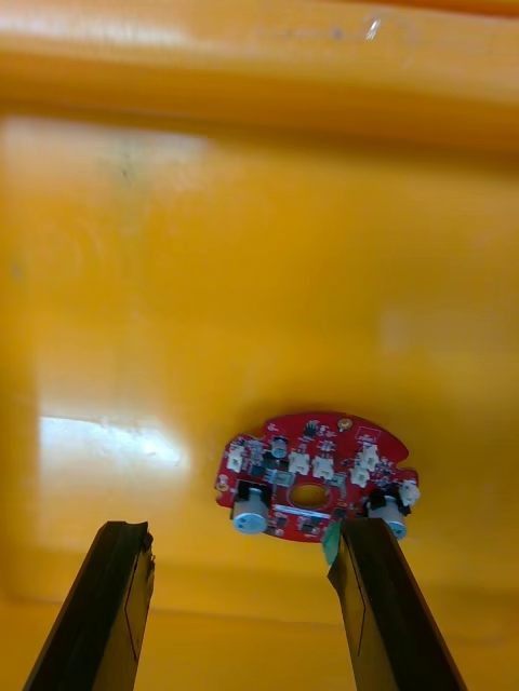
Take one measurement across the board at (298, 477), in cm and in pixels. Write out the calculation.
True span ~ 9.4 cm
Opposite edges: (216, 477), (417, 477)
Span in pixels = 417 - 216 = 201 px
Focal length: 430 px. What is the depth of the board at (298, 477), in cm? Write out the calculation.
Depth = focal length * true span / span in pixels = 430 * 9.4 / 201 = 20.1 cm
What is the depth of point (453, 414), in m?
0.192
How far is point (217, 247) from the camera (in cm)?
16.6
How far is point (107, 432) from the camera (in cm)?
20.2
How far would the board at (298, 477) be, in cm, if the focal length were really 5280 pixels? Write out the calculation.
Depth = focal length * true span / span in pixels = 5280 * 9.4 / 201 = 246.9 cm
